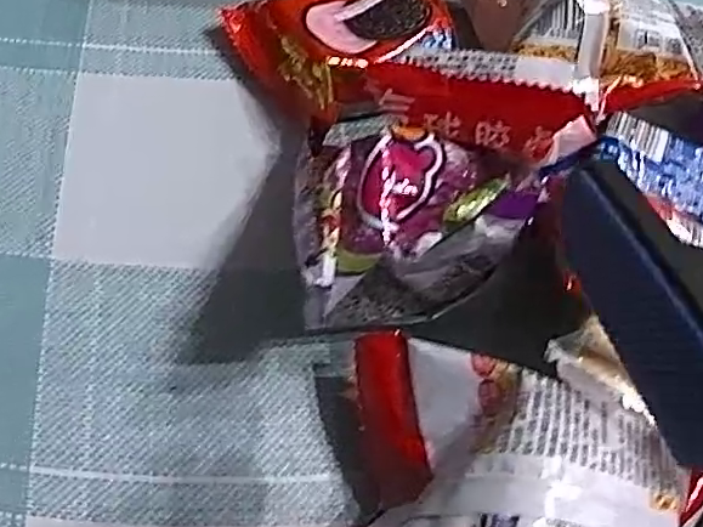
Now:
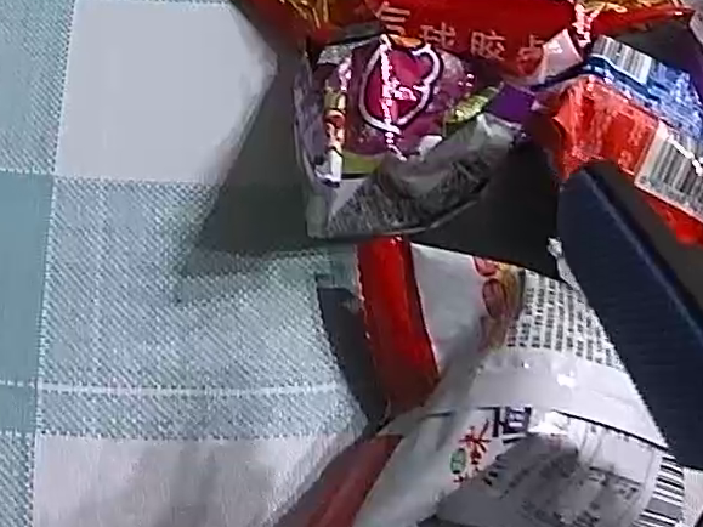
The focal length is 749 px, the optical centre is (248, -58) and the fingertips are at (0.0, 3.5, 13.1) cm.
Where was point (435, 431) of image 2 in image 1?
out of view
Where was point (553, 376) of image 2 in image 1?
[543, 483]
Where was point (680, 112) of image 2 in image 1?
[697, 190]
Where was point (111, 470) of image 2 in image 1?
out of view
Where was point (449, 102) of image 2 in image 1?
[452, 194]
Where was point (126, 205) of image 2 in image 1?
[123, 290]
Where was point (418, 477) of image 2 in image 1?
out of view
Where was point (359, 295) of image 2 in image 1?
[355, 387]
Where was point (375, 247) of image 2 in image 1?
[373, 339]
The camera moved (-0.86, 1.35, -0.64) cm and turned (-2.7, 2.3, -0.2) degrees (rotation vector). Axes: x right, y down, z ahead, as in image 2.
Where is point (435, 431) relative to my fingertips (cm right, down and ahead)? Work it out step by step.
Same point in image 1: out of view, so can't triangulate
Depth by eye ≈ 12.5 cm
Right of the camera ≈ 3.8 cm
Down from the camera ≈ 10.0 cm
Offset = (right, down, depth) - fingertips = (3.8, 10.0, 12.5) - (0.0, 3.5, 13.1) = (3.8, 6.5, -0.6) cm
Would the fingertips close on that exact spot? no
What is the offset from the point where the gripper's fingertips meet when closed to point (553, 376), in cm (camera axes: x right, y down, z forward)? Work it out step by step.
Same point in image 1: (543, 483)
Lens distortion: too large to triangulate
Depth by eye ≈ 12.5 cm
Right of the camera ≈ 6.2 cm
Down from the camera ≈ 8.9 cm
Offset = (right, down, depth) - fingertips = (6.2, 8.9, 12.5) - (0.0, 3.5, 13.1) = (6.2, 5.4, -0.6) cm
Would the fingertips close on that exact spot? no
